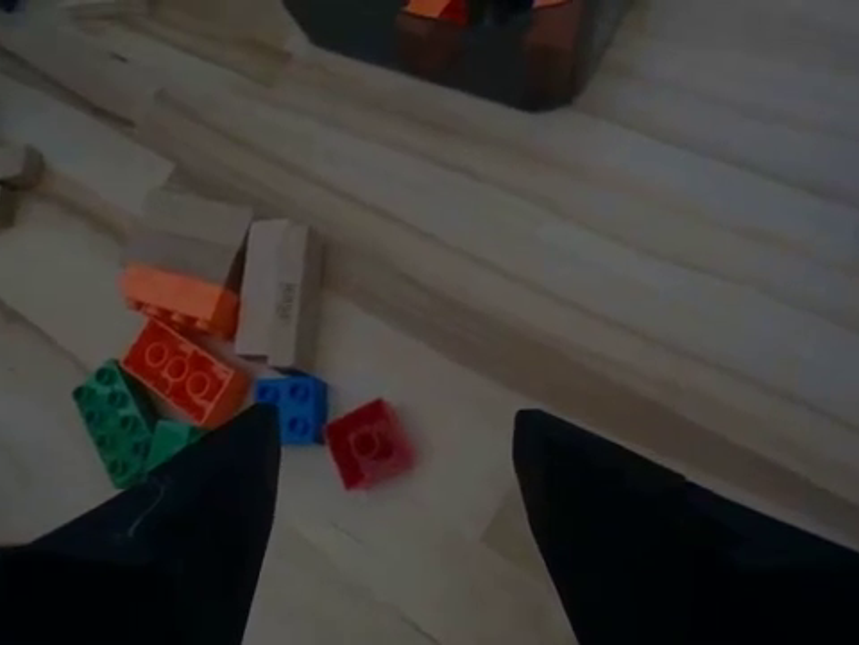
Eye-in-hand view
Would you say my fingertips are to the right of the orange brick at <178, 298>?
Answer:
yes
After the gripper moves 13 centimeters in its pointing direction, are the fingertips beyond the point level with the orange brick at <178, 298>?
Answer:
no
